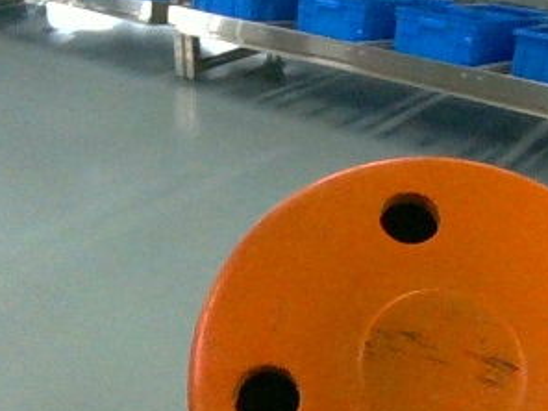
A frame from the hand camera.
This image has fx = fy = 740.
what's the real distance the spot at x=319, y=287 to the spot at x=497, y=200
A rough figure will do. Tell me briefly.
Roughly 18 mm in a straight line.
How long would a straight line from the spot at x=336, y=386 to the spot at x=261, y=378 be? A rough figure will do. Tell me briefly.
Straight line: 7 mm.
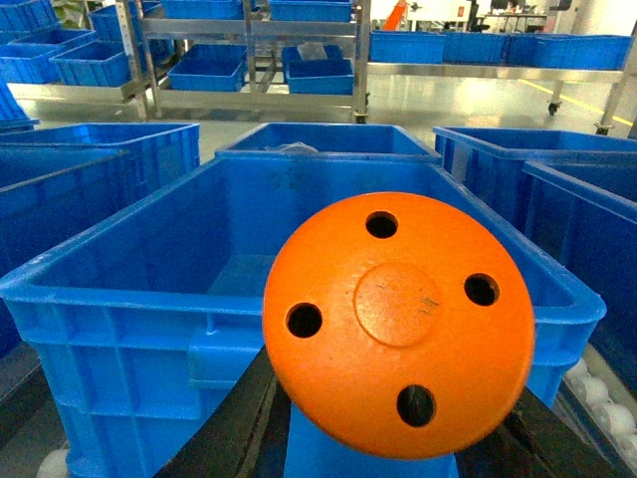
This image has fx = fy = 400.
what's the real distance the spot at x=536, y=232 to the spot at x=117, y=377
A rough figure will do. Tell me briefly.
Roughly 547 mm in a straight line.
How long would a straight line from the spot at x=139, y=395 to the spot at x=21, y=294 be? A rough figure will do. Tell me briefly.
Straight line: 80 mm.
